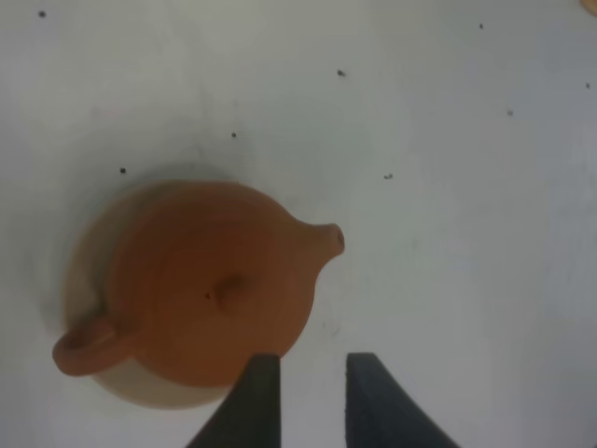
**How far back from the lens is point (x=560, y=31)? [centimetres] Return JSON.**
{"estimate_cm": 35.8}

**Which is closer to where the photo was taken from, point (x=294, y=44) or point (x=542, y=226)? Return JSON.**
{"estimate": "point (x=294, y=44)"}

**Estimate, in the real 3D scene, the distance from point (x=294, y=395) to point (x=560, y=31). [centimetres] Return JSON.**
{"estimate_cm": 27.4}

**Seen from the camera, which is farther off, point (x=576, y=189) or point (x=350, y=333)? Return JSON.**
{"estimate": "point (x=576, y=189)"}

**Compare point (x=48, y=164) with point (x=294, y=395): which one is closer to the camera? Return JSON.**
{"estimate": "point (x=48, y=164)"}

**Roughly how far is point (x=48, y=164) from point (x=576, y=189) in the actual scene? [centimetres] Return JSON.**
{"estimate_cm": 31.2}

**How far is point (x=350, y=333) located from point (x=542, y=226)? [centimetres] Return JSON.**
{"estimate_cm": 14.6}

